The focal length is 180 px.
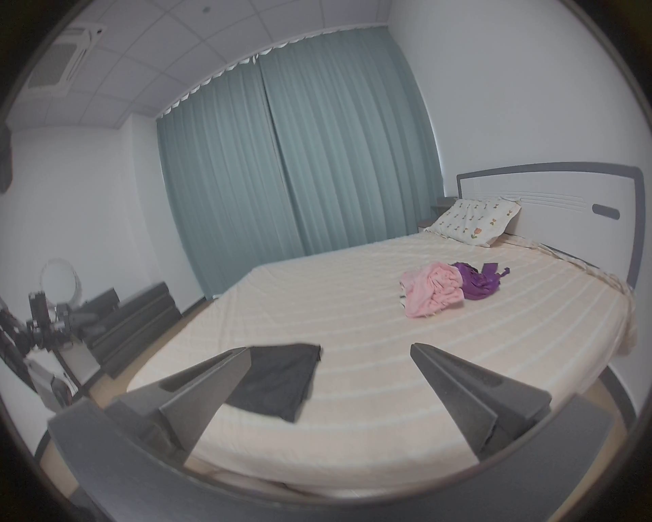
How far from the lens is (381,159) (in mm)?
1541

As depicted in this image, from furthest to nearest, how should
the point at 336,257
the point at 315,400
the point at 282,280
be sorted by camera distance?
the point at 336,257 → the point at 282,280 → the point at 315,400

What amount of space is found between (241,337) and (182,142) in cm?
255.3

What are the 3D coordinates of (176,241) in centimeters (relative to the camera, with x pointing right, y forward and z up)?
(-202.6, 194.1, 27.0)

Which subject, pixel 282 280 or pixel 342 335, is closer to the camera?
pixel 342 335

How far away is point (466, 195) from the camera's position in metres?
1.179

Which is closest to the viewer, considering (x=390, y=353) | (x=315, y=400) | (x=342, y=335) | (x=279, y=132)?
(x=315, y=400)

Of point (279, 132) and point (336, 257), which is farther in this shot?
point (279, 132)

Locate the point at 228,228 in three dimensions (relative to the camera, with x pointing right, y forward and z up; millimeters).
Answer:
(-1160, 1928, 395)

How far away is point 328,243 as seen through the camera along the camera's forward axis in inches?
73.06

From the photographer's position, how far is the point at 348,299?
2.406 feet

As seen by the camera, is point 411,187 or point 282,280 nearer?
point 282,280

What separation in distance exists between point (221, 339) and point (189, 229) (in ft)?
6.790

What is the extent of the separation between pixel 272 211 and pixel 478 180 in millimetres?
1905

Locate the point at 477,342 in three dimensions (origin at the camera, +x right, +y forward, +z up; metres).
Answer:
(0.391, 0.343, -0.209)

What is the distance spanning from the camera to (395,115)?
137.6 centimetres

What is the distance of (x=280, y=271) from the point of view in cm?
136.6

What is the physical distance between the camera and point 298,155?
1599mm

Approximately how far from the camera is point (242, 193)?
1.779m

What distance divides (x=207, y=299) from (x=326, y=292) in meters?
2.346

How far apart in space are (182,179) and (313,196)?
70.19 inches

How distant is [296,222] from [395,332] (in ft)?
5.115

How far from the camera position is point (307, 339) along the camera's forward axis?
0.552 m
